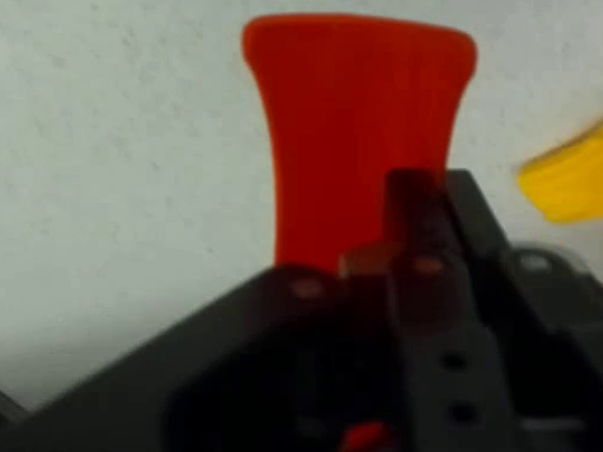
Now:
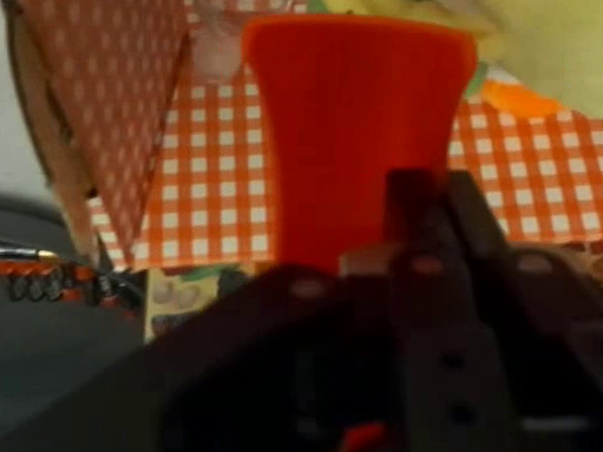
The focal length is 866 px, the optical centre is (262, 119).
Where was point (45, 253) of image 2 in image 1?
hidden
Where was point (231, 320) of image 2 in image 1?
on the gripper
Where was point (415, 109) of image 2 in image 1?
moved
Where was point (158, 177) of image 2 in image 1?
out of view
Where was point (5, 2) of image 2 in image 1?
out of view
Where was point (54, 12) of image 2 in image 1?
out of view
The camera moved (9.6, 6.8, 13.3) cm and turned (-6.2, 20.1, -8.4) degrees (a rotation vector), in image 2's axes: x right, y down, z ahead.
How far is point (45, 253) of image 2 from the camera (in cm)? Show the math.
In image 1: hidden, so can't triangulate
Depth ≈ 44.7 cm
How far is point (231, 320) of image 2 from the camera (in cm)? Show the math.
In image 1: it moves with the camera, so can't triangulate
Depth ≈ 11.2 cm
